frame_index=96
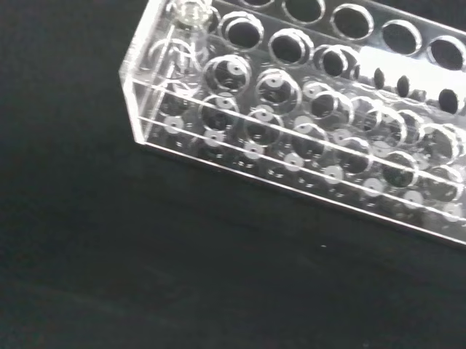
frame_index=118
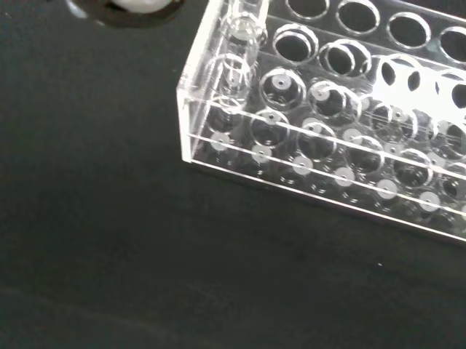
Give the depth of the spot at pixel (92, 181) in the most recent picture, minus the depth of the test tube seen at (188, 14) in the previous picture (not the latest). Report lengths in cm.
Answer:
4.3
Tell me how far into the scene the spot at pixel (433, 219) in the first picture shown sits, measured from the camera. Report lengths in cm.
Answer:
25.6
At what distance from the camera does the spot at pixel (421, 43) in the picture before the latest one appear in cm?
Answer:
21.2
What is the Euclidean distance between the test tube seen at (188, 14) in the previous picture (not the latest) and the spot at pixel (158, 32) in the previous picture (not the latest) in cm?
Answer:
1.5
